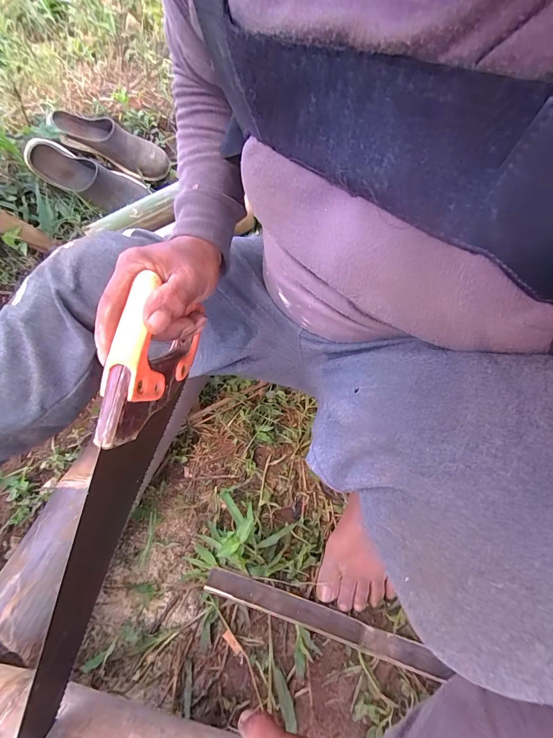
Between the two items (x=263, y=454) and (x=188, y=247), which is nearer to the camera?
(x=188, y=247)

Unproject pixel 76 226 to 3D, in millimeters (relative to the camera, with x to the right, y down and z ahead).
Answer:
(-487, -347, 861)

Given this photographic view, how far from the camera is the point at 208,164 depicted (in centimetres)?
34.2

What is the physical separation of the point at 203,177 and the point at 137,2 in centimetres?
146.2

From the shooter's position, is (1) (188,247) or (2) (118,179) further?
(2) (118,179)

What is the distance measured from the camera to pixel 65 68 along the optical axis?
1.054 metres

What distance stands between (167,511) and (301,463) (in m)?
0.214

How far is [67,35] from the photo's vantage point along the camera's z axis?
123.0 centimetres

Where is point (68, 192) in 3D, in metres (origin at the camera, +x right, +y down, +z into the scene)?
(-0.493, -0.419, 0.837)

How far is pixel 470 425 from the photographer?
0.481ft

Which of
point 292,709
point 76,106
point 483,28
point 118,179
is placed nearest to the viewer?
point 483,28

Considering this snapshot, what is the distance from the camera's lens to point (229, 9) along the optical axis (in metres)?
0.177

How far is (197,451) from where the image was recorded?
580mm

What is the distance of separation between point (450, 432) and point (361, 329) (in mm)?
149

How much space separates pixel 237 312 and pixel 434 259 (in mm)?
274

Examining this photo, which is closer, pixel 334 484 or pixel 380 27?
pixel 380 27

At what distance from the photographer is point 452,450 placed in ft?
0.472

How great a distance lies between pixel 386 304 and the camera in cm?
21.6

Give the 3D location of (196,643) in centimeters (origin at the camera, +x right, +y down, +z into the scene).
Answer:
(-10.1, 34.3, 44.3)

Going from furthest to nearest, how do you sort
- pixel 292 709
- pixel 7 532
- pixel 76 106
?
pixel 76 106, pixel 7 532, pixel 292 709

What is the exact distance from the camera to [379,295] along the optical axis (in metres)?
0.215

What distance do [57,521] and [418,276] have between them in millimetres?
452

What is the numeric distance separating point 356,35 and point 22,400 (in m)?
0.447
